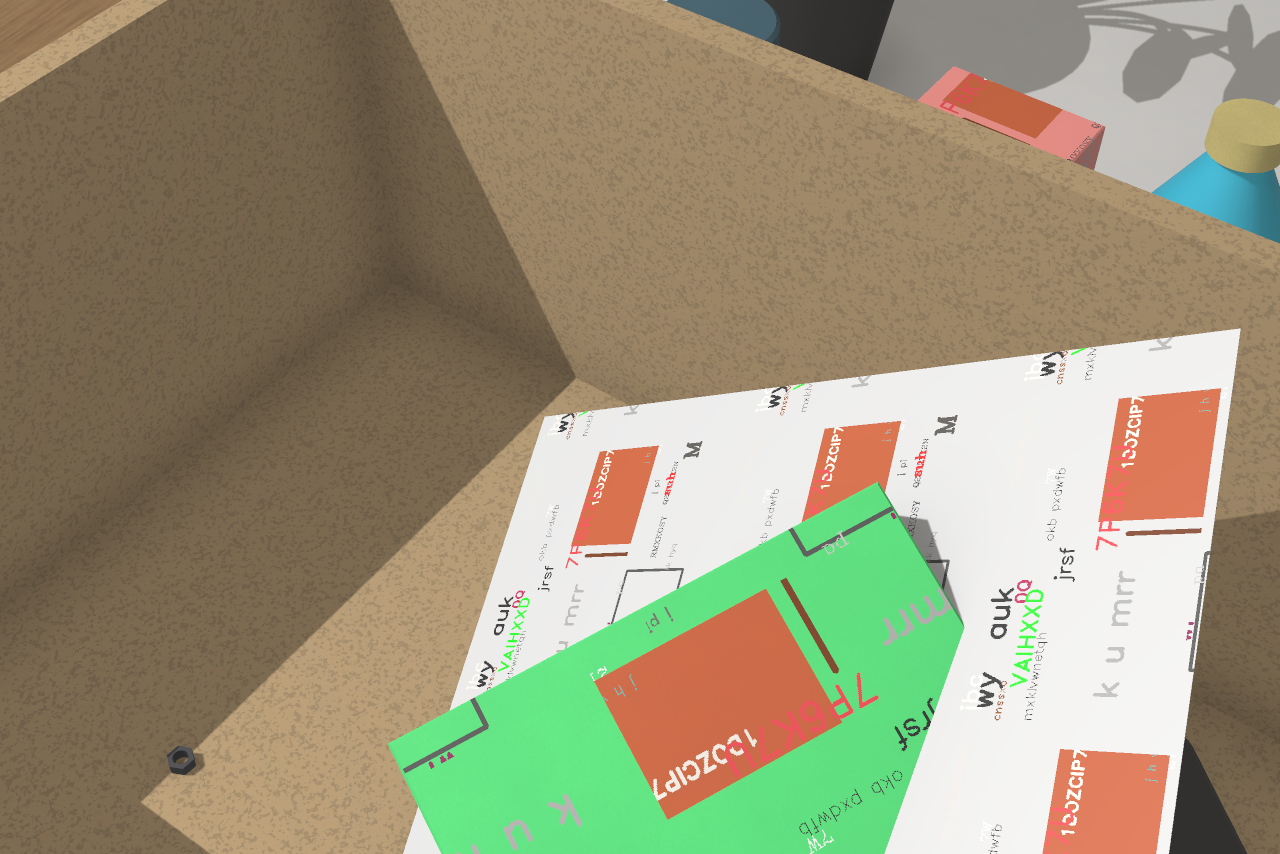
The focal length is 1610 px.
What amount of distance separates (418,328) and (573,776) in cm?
37.6

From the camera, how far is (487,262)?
768mm

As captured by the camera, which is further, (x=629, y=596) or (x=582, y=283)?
(x=582, y=283)

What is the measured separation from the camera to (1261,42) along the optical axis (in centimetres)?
98.3

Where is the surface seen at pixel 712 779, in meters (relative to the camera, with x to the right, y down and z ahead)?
(0.021, 0.104, 0.474)

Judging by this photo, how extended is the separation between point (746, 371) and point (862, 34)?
0.286m

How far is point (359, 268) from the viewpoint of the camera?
796 mm

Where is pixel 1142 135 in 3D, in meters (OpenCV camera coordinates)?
(0.286, -0.166, 0.920)

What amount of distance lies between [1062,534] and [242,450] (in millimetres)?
412

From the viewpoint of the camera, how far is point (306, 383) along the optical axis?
0.780 m

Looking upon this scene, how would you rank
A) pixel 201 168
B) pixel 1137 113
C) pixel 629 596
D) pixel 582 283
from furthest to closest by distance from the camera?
pixel 1137 113 > pixel 582 283 > pixel 201 168 > pixel 629 596

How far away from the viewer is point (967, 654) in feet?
1.581

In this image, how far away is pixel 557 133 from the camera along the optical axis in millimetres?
679

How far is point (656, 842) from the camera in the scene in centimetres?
46.9

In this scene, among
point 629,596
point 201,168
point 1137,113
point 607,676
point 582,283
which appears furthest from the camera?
point 1137,113

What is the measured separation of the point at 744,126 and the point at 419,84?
17.5cm

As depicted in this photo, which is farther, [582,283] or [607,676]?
[582,283]

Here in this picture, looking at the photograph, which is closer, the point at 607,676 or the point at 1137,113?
the point at 607,676

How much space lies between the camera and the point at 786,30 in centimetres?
88.0

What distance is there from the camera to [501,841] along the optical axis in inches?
18.45

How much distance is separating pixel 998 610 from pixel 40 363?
0.390 m

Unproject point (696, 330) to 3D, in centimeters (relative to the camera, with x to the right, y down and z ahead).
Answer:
(2.5, -4.2, 70.5)

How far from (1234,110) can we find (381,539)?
39.6 cm
